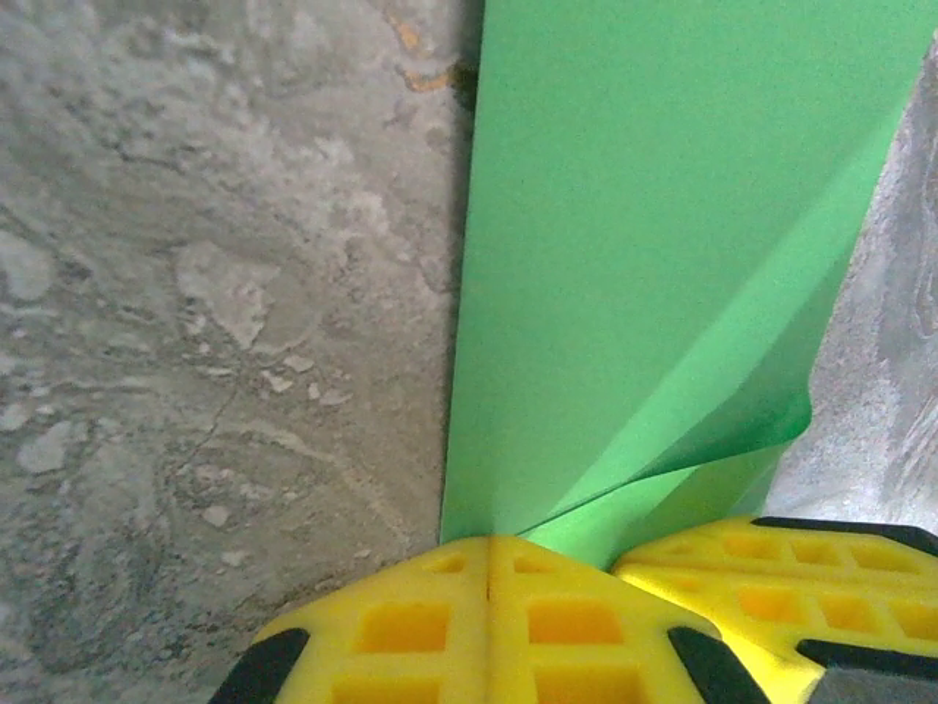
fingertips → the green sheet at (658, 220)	2.4 inches
